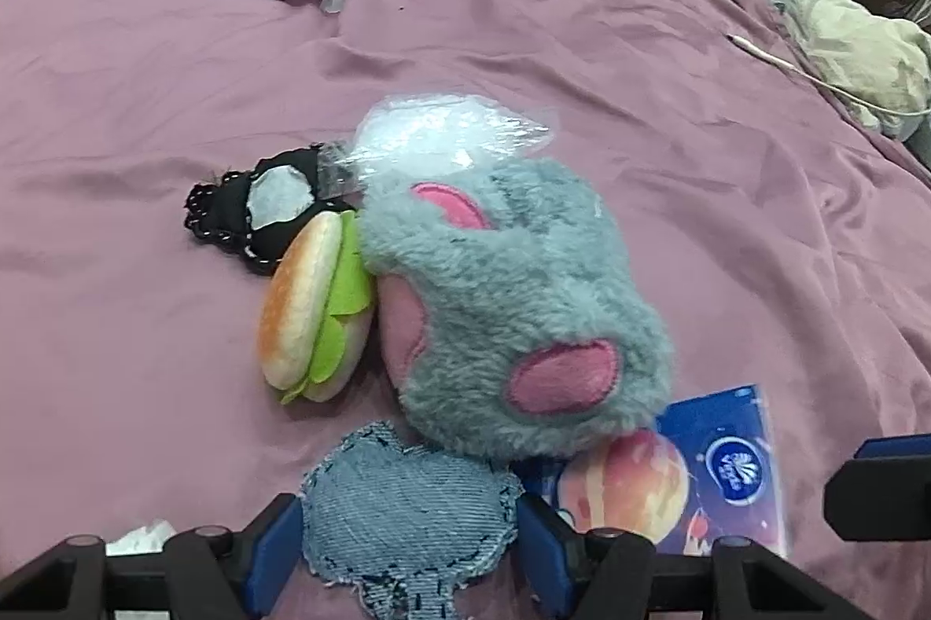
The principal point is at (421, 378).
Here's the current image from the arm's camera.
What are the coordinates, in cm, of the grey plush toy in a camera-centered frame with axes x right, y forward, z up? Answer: (2.6, 13.0, 0.5)
